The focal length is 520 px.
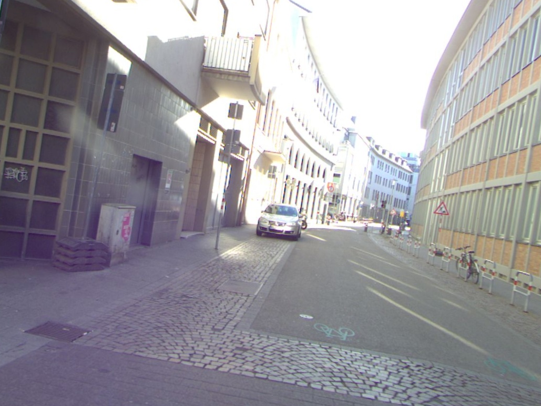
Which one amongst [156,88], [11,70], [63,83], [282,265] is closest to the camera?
[11,70]

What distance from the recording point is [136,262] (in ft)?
31.7

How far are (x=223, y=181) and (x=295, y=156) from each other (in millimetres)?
29224

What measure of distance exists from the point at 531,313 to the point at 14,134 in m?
11.7

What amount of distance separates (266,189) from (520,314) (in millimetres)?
23398

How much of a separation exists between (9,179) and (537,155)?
17.1 m

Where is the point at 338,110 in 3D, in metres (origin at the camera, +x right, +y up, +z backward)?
(9.25, 12.39, -73.93)

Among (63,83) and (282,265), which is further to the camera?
(282,265)

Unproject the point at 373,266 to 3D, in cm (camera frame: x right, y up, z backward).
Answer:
(305, -186, -1624)

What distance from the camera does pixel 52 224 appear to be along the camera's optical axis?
7.90 meters

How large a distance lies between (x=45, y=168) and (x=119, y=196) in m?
1.89

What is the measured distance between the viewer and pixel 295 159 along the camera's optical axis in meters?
50.2

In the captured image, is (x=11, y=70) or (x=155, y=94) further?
(x=155, y=94)

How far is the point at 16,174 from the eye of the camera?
7.49 meters

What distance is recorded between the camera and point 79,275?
7585 millimetres

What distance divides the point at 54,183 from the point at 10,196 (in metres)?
0.72

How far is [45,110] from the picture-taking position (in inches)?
299

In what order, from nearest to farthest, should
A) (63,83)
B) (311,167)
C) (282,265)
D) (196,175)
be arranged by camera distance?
(63,83) < (282,265) < (196,175) < (311,167)

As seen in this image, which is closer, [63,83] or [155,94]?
[63,83]

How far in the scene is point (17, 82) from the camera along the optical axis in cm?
737

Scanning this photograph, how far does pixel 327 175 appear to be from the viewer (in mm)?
73407

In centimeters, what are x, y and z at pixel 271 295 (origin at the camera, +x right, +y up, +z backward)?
(0, -147, -863)

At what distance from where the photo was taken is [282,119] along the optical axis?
38.0 m
